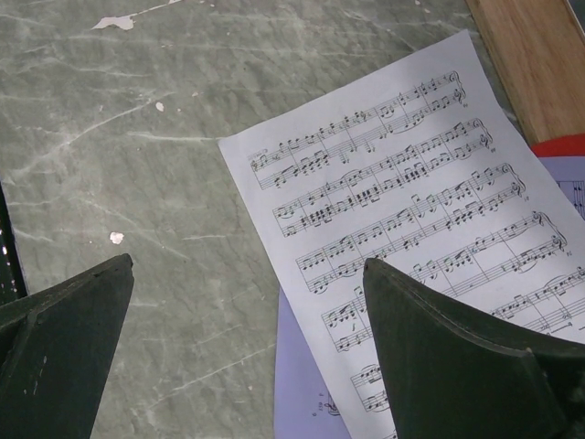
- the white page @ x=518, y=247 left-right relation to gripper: right
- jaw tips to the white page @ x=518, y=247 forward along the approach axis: 8.0 cm
